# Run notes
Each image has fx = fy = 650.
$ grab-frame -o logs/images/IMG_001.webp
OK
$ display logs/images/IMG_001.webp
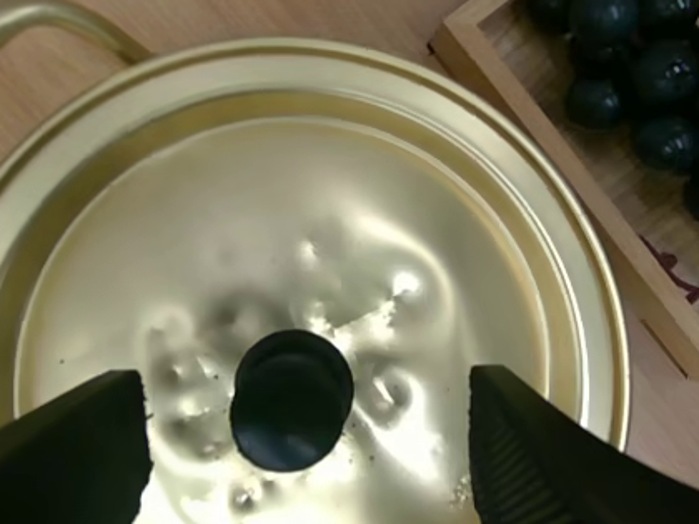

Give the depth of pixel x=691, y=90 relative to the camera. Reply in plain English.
From where the picture was taken, pixel x=691, y=90 is about 19.0 centimeters away.

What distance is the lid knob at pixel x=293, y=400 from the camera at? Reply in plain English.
The camera is separated from the lid knob at pixel x=293, y=400 by 13.1 centimeters.

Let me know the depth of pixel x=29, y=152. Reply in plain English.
The z-distance from the camera to pixel x=29, y=152 is 15.0 centimeters.

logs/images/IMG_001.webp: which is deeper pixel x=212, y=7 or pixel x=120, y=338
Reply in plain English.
Comparing pixel x=120, y=338 and pixel x=212, y=7, the more distant object is pixel x=212, y=7.

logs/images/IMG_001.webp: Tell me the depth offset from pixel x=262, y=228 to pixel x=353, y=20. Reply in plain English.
The camera's distance to pixel x=353, y=20 is greater than its distance to pixel x=262, y=228 by 7.2 centimeters.

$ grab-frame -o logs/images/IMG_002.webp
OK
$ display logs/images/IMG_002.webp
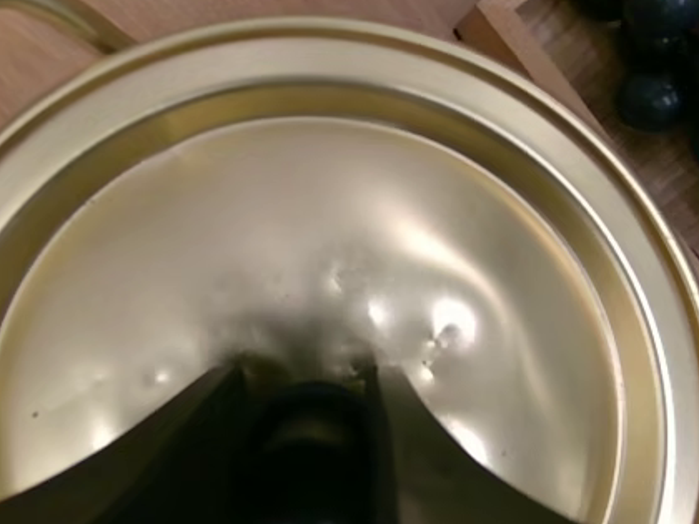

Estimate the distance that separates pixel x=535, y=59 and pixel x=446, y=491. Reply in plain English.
A straight line from pixel x=535, y=59 to pixel x=446, y=491 would be 14.3 centimeters long.

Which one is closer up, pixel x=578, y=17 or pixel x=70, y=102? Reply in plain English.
Between pixel x=578, y=17 and pixel x=70, y=102, the one that comes first in depth is pixel x=70, y=102.

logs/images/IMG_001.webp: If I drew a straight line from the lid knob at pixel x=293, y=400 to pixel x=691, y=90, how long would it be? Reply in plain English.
Straight-line distance, the lid knob at pixel x=293, y=400 to pixel x=691, y=90: 15.2 centimeters.

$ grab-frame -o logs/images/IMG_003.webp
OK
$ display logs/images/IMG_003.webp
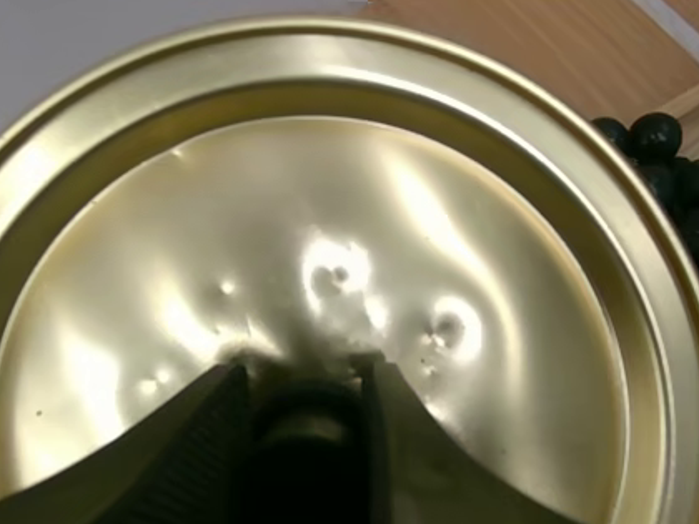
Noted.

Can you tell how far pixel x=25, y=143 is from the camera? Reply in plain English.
Pixel x=25, y=143 has a depth from the camera of 14.4 centimeters.

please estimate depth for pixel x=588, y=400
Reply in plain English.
Relative to the camera, pixel x=588, y=400 sits at a depth of 14.7 centimeters.

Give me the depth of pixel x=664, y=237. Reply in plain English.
The range from the camera to pixel x=664, y=237 is 14.1 centimeters.

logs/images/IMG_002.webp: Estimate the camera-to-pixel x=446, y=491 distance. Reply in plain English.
Seen from the camera, pixel x=446, y=491 lies at a depth of 7.3 centimeters.

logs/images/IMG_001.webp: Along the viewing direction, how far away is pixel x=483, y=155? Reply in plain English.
In camera coordinates, pixel x=483, y=155 has a depth of 16.1 centimeters.

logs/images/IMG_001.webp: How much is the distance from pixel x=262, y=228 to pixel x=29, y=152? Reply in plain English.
The distance of pixel x=262, y=228 from pixel x=29, y=152 is about 5.5 centimeters.

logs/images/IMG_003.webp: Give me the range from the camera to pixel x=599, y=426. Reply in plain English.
Pixel x=599, y=426 appears at a camera distance of 14.7 centimeters.

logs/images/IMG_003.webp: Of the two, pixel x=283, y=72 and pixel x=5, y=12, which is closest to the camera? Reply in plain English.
Looking at pixel x=283, y=72 and pixel x=5, y=12, what sits nearer the lens is pixel x=283, y=72.

